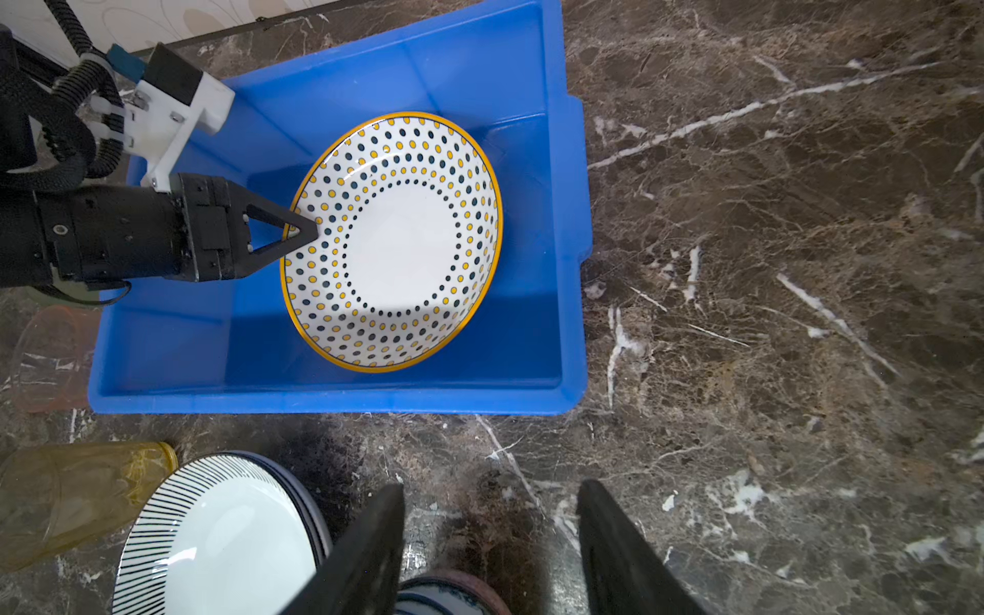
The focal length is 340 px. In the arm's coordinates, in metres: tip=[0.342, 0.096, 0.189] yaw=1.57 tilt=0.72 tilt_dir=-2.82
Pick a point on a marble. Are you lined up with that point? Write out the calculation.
Marble: pixel (772, 267)
Going straight down, the gripper lands at: (551, 426)
Gap right in the image: about 0.159 m
Gap up in the image: about 0.104 m
Image right, in the arm's axes = (cos(yaw), sin(yaw)) = (cos(1.57), sin(1.57)) = (0.001, 1.000)
Image up, in the arm's axes = (-sin(yaw), cos(yaw)) = (-1.000, 0.001)
Move = gap right * image right + gap up * image up = 0.159 * (0.001, 1.000) + 0.104 * (-1.000, 0.001) = (-0.104, 0.159) m
Goal = tip + move = (0.342, 0.096) + (-0.104, 0.159) = (0.238, 0.255) m
Length of the move = sqrt((-0.104)^2 + 0.159^2) = 0.190 m
Lined up (within 0.02 m)? 0.190 >= 0.02, so no
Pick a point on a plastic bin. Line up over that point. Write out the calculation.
Plastic bin: pixel (329, 396)
Going straight down, the gripper lands at: (551, 426)
Gap right in the image: about -0.120 m
Gap up in the image: about 0.024 m
Image right, in the arm's axes = (cos(yaw), sin(yaw)) = (cos(1.57), sin(1.57)) = (0.001, 1.000)
Image up, in the arm's axes = (-sin(yaw), cos(yaw)) = (-1.000, 0.001)
Move = gap right * image right + gap up * image up = -0.120 * (0.001, 1.000) + 0.024 * (-1.000, 0.001) = (-0.024, -0.120) m
Goal = tip + move = (0.342, 0.096) + (-0.024, -0.120) = (0.318, -0.024) m
Length of the move = sqrt((-0.024)^2 + (-0.120)^2) = 0.122 m
Lined up to begin with (within 0.02 m)? 0.122 >= 0.02, so no
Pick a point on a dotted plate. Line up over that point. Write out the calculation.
Dotted plate: pixel (393, 245)
Going straight down, the gripper lands at: (551, 426)
Gap right in the image: about -0.130 m
Gap up in the image: about 0.143 m
Image right, in the arm's axes = (cos(yaw), sin(yaw)) = (cos(1.57), sin(1.57)) = (0.001, 1.000)
Image up, in the arm's axes = (-sin(yaw), cos(yaw)) = (-1.000, 0.001)
Move = gap right * image right + gap up * image up = -0.130 * (0.001, 1.000) + 0.143 * (-1.000, 0.001) = (-0.143, -0.130) m
Goal = tip + move = (0.342, 0.096) + (-0.143, -0.130) = (0.199, -0.034) m
Length of the move = sqrt((-0.143)^2 + (-0.130)^2) = 0.193 m
Lined up to begin with (within 0.02 m)? 0.193 >= 0.02, so no
